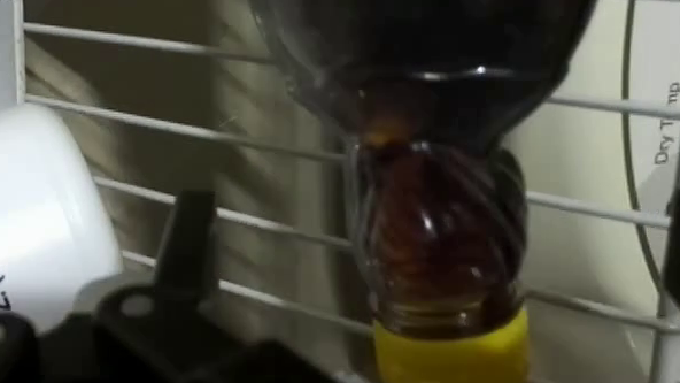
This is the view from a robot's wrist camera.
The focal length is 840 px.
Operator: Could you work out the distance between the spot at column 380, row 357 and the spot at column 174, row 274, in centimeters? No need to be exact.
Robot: It's about 8 cm.
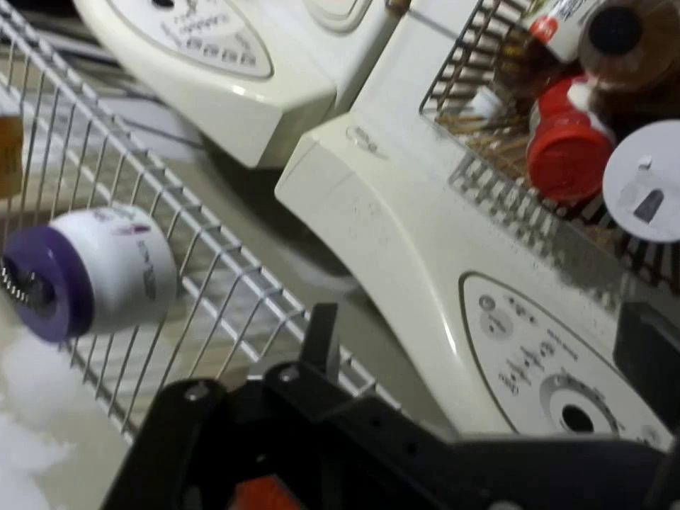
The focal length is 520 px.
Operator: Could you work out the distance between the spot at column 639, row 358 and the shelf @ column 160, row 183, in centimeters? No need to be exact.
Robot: It's about 38 cm.
